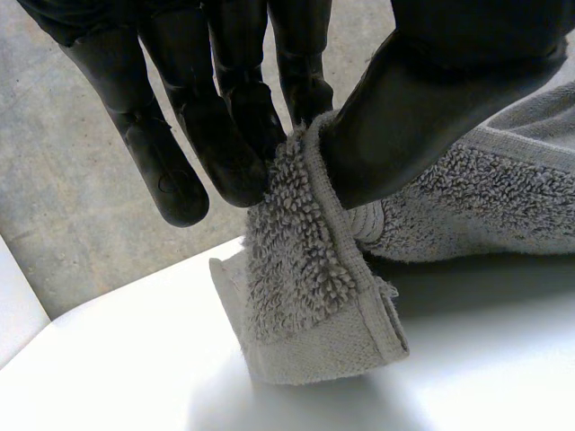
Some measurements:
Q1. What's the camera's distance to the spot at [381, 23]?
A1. 620 mm

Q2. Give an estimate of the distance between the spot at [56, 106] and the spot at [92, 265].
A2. 251 mm

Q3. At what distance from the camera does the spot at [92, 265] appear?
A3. 569 mm

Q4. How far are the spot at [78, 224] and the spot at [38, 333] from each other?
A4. 167 mm

